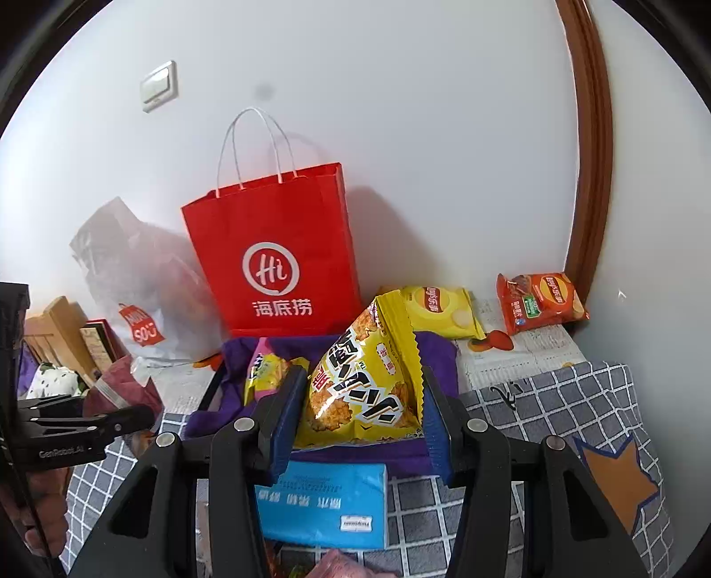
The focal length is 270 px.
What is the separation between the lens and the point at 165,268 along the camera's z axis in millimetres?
355

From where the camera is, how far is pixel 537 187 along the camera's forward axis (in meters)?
0.379

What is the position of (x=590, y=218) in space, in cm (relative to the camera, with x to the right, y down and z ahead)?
(44.9, -16.5, 37.8)

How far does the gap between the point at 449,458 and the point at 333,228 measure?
290 millimetres

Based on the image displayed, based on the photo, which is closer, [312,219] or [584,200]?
[312,219]

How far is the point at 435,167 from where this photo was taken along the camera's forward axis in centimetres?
37.4

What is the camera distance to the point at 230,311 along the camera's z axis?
0.404 metres

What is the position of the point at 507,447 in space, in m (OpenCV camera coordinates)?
(0.042, 0.041, 0.062)

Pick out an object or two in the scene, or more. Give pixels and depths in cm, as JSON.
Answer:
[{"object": "yellow chip bag", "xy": [440, 311], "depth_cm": 42.9}, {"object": "orange chip bag", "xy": [537, 302], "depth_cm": 41.5}, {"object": "yellow snack bag", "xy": [364, 391], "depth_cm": 9.5}, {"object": "blue tissue pack", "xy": [324, 502], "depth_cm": 18.7}]

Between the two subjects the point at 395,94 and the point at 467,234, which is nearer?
the point at 395,94

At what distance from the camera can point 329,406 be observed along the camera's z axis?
0.311 feet

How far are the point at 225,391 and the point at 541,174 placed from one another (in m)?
0.630

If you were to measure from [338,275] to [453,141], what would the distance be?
0.881ft

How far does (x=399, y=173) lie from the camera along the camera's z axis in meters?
0.381

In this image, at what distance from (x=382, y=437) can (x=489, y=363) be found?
33.5 centimetres

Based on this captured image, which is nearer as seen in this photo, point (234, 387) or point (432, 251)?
point (234, 387)

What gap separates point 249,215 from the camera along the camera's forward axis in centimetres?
31.1

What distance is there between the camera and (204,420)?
11.55 inches
